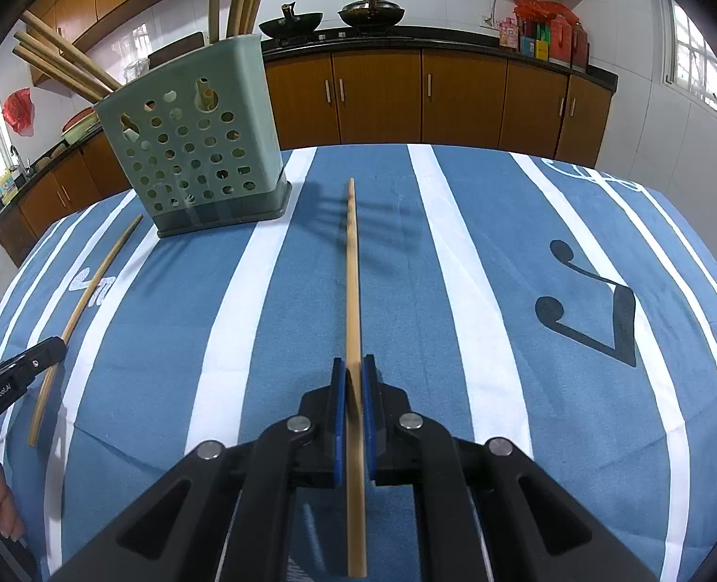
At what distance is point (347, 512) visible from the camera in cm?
8.7

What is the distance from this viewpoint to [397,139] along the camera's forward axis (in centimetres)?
124.2

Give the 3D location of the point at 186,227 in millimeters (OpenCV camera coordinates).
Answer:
(-151, -57, 220)

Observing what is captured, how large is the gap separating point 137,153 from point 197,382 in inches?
7.11

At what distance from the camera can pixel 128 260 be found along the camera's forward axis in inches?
8.19

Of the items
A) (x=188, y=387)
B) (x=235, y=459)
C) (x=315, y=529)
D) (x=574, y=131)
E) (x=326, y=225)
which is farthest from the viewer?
(x=574, y=131)

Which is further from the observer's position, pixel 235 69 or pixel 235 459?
pixel 235 69

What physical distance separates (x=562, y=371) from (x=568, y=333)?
2.7 cm

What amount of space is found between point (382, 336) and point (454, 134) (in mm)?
1405

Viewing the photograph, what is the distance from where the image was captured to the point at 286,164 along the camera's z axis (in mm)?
287

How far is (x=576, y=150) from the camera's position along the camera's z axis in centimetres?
118.4

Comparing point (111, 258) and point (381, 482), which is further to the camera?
point (111, 258)

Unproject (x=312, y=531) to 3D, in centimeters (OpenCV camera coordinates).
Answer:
(-1.8, 9.5, 8.4)

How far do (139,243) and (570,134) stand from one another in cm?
185.6

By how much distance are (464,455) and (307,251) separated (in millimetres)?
157

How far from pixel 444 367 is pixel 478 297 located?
5.0cm

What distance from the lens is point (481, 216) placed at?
0.210m

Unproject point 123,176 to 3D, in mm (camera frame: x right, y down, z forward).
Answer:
(-1353, -678, 1170)

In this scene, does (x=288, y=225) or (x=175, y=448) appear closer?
(x=175, y=448)

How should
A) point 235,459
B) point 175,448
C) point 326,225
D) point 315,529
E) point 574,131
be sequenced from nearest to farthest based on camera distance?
point 235,459, point 315,529, point 175,448, point 326,225, point 574,131

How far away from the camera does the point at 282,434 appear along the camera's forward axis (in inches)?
2.59

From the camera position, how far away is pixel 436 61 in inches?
36.79

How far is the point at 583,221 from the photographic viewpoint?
208 mm
